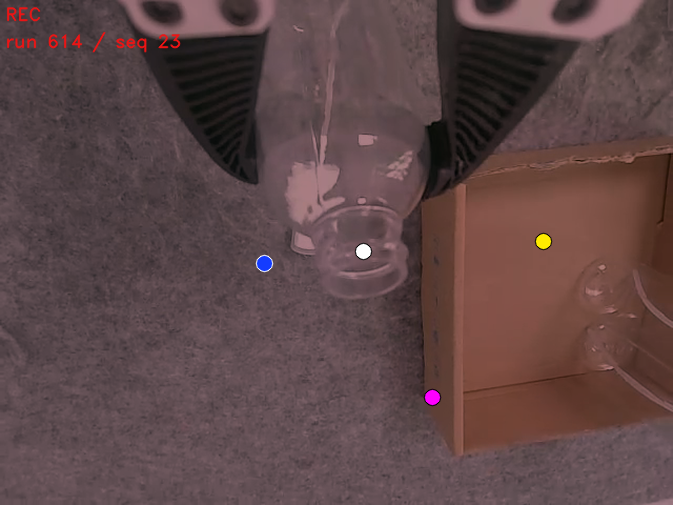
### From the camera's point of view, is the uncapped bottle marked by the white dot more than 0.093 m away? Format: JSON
{"estimate": true}

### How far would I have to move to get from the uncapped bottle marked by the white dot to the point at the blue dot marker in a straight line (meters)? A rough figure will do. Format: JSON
{"estimate_m": 0.17}

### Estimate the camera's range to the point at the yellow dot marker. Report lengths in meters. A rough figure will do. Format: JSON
{"estimate_m": 0.30}

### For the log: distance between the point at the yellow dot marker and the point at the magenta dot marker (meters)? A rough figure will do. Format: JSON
{"estimate_m": 0.12}

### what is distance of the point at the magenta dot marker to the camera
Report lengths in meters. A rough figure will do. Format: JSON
{"estimate_m": 0.31}

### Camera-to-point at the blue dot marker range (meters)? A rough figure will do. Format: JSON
{"estimate_m": 0.28}

